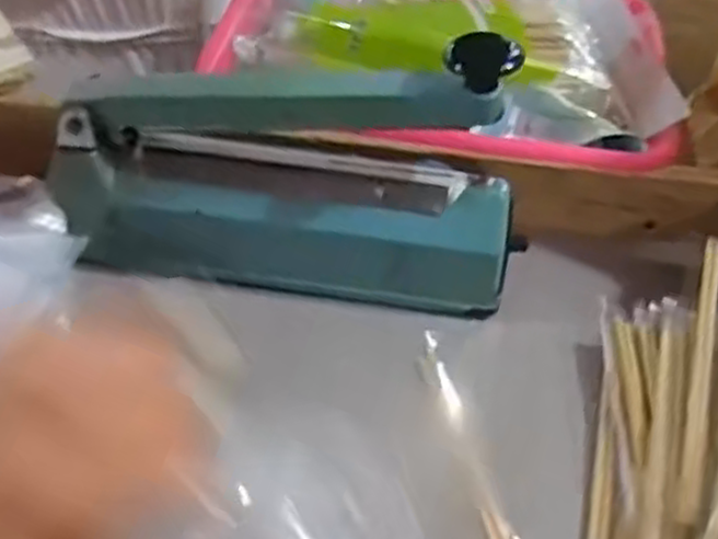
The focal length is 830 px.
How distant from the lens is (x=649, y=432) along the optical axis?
0.482 m

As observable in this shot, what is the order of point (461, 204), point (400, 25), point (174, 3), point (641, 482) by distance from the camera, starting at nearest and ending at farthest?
point (641, 482)
point (461, 204)
point (400, 25)
point (174, 3)

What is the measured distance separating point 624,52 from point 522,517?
392 millimetres

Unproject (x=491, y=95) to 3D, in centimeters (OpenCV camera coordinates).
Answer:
(7.7, -10.1, 48.2)

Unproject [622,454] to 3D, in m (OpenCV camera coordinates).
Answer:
(0.154, 0.108, 0.485)

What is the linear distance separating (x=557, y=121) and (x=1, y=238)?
0.405 m

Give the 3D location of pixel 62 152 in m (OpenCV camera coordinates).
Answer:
(-0.188, -0.074, 0.529)

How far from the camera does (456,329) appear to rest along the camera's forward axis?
0.556 m

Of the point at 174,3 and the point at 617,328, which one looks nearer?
the point at 617,328

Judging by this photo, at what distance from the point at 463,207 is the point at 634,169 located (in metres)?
0.142

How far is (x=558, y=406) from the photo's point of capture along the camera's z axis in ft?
1.711

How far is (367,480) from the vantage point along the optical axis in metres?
0.476

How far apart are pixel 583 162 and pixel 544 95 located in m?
0.064

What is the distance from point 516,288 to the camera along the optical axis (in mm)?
580

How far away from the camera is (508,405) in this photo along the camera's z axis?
52.3 centimetres

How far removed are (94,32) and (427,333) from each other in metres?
0.598

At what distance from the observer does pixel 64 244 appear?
0.536 m

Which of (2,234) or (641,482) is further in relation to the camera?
(2,234)

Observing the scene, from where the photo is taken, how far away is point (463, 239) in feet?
1.735

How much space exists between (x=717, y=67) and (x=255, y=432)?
549mm

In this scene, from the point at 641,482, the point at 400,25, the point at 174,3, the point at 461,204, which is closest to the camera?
the point at 641,482

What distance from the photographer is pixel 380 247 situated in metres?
0.534

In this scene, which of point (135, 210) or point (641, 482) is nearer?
point (641, 482)
